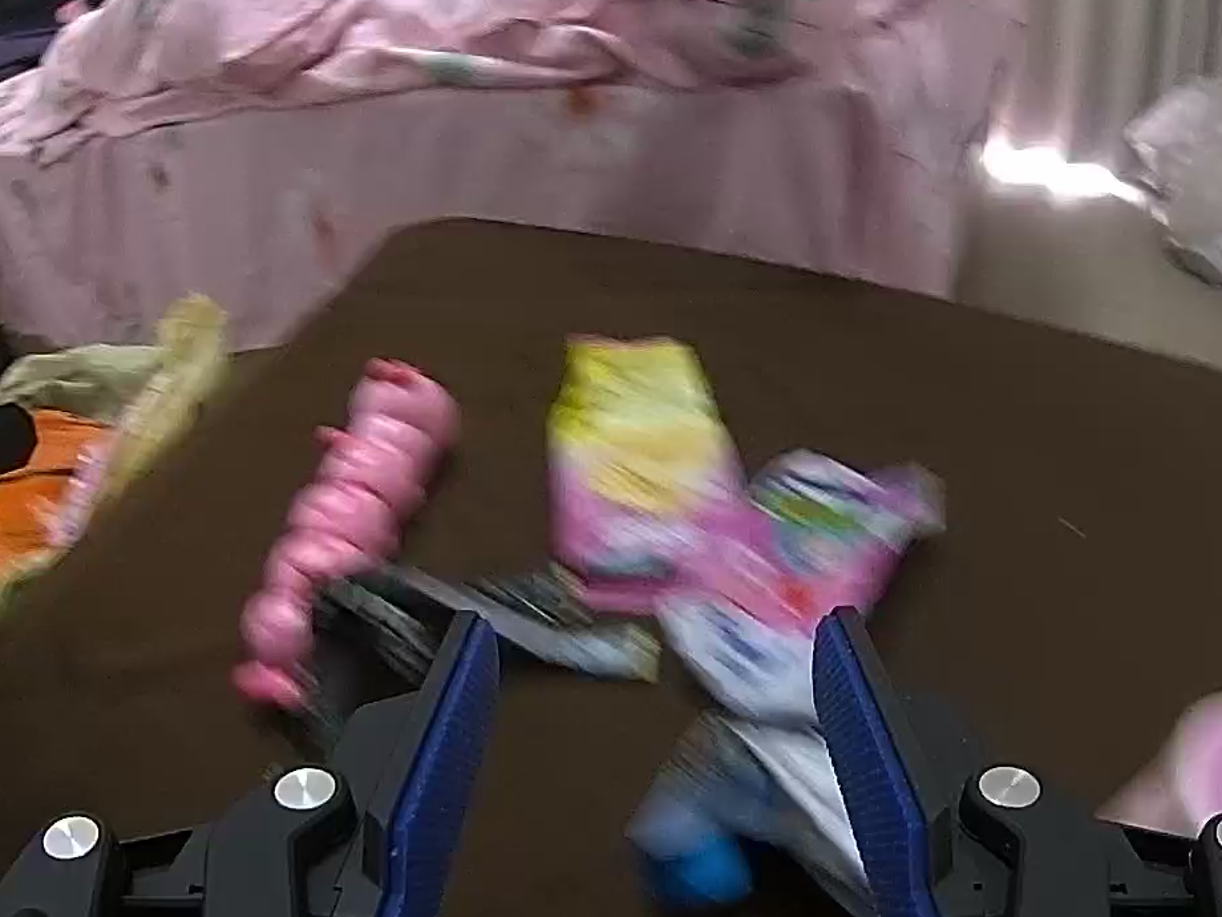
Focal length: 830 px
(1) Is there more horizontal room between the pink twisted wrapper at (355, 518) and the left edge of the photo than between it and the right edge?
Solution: no
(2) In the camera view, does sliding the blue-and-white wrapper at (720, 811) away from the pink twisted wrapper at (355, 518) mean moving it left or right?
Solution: right
